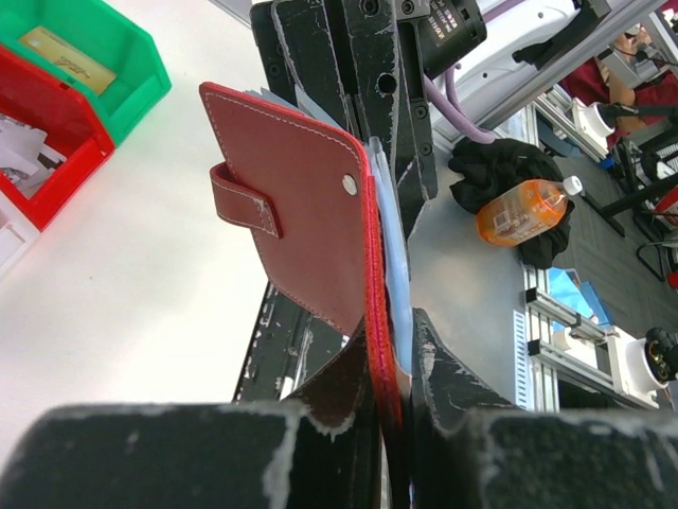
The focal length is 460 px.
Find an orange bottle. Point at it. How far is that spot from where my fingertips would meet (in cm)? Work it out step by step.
Where the fingertips would meet: pixel (396, 313), depth ≈ 14.9 cm
Orange bottle: pixel (524, 212), depth ≈ 82.5 cm
Ahead = object depth − fingertip depth = 82.5 − 14.9 = 67.6 cm
Right of the fingertips ≈ 22.3 cm
Down from the fingertips ≈ -9.7 cm
Total distance = √(ahead² + right² + down²) = √(67.6² + 22.3² + (-9.7)²) = 71.8 cm
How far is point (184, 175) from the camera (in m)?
0.554
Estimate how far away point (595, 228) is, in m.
3.515
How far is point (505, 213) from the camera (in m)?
0.851
